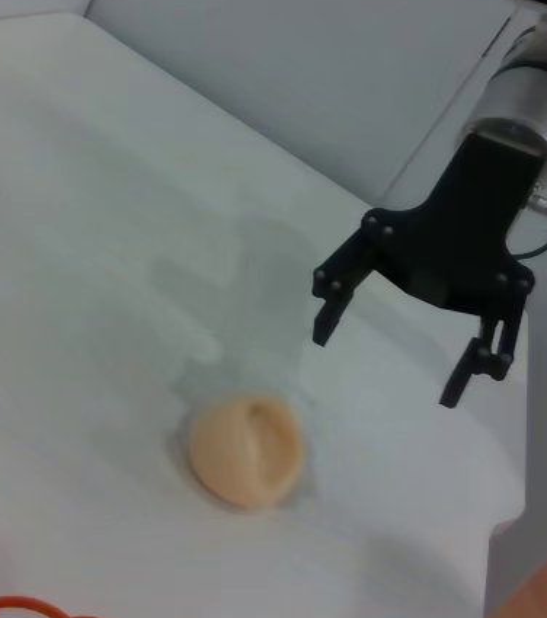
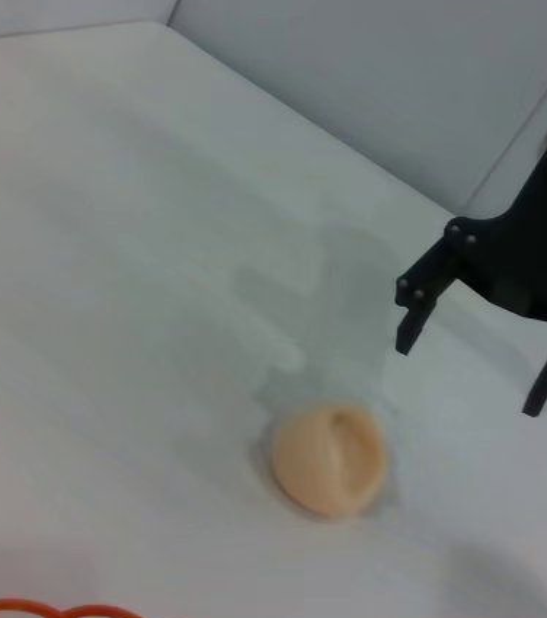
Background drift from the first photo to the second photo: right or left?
Right.
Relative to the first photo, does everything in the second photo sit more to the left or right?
Right.
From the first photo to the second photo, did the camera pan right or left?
Left.
